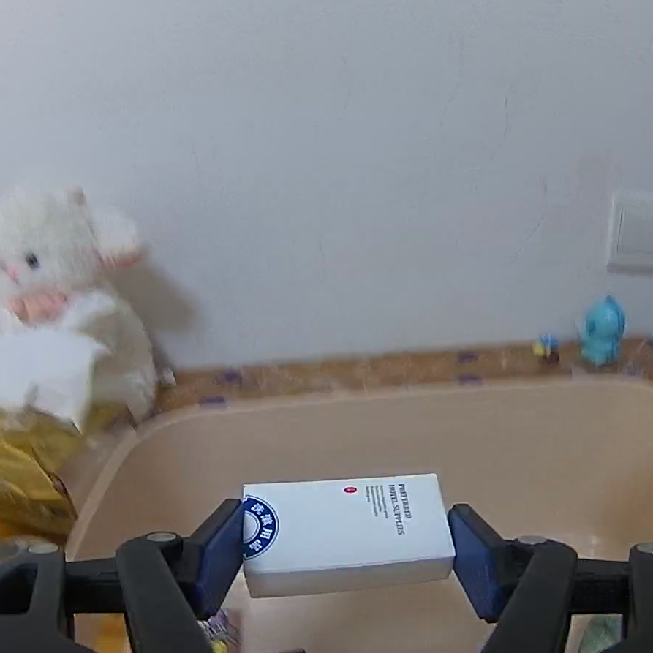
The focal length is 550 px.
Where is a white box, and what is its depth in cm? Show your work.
Position in the image: (349, 531)
Endpoints: (344, 479), (350, 590)
Span in the image = sqrt((350 - 344)^2 + (590 - 479)^2) = 111 px
True span: about 2.9 cm
Distance from the camera = focal length * true span / span in the image = 550 * 2.9 / 111 = 14.4 cm
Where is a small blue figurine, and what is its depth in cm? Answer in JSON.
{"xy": [605, 330], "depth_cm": 53.5}
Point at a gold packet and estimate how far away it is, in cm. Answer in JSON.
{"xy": [27, 469], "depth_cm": 32.8}
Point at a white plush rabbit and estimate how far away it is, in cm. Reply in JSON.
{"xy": [71, 301], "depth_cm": 40.9}
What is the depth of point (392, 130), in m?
0.481
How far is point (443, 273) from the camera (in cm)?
55.8
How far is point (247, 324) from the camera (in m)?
0.560
